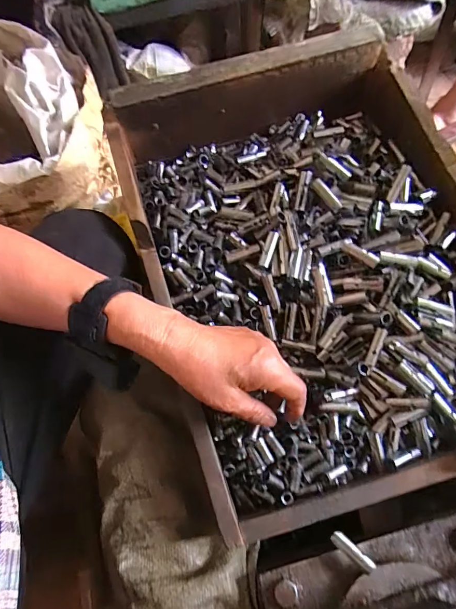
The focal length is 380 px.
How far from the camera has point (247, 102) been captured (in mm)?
469

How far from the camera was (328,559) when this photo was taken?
30.9cm

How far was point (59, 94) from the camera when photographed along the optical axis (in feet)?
2.135

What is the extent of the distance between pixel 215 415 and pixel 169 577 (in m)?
0.153

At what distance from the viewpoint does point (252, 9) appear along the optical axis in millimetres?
904

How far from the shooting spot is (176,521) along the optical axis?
1.135ft

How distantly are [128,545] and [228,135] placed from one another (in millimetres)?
490

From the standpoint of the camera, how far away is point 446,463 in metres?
0.322

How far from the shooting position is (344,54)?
451 millimetres

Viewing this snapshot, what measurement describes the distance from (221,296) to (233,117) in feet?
0.772

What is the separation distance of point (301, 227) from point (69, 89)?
51.3 centimetres

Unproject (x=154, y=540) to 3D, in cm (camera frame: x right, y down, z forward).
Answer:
(-7.1, 23.0, 34.1)

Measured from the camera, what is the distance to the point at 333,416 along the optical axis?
1.168 feet

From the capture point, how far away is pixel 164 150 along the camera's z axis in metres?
0.509

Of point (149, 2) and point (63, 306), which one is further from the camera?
point (149, 2)

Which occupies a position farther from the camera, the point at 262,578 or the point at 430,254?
the point at 430,254

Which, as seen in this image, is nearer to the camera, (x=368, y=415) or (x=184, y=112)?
(x=368, y=415)

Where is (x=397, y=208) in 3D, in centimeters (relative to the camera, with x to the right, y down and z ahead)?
(17.4, -9.5, 40.0)

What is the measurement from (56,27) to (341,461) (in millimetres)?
908

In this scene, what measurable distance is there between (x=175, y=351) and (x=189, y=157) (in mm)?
296

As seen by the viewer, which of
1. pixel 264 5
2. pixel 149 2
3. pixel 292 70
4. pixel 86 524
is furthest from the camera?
pixel 264 5

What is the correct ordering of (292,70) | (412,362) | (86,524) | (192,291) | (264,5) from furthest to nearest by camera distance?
(264,5), (86,524), (292,70), (192,291), (412,362)

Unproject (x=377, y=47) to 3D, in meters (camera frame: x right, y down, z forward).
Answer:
(0.169, -0.286, 0.460)
